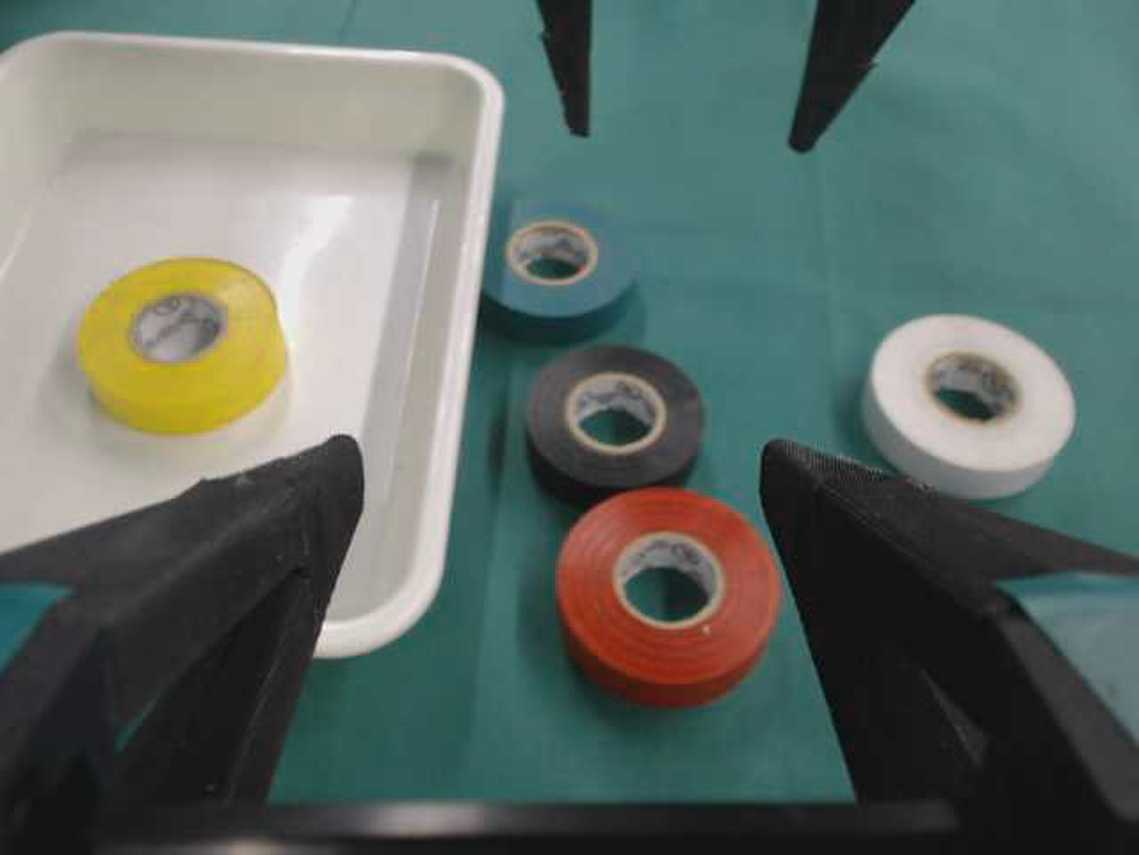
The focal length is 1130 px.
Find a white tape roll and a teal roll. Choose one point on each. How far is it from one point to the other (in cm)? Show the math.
White tape roll: at (967, 405), depth: about 44.7 cm
Teal roll: at (563, 285), depth: about 45.5 cm
Difference in the image plane: about 16.6 cm
Depth difference = 45.5 - 44.7 = 0.8 cm
Straight-line distance = sqrt(difference in the image plane^2 + depth difference^2) = sqrt(16.6^2 + 0.8^2) = 16.6 cm
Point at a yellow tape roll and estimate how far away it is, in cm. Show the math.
Location: (180, 342)
Edges: (84, 371), (279, 322)
Size in pixels = sqrt((279 - 84)^2 + (371 - 322)^2) = 201 px
Real size: about 7.2 cm
Depth = focal length * real size / size in pixels = 1130 * 7.2 / 201 = 40.5 cm
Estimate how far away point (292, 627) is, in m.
0.140
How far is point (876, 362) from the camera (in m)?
0.436
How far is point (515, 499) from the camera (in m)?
0.413
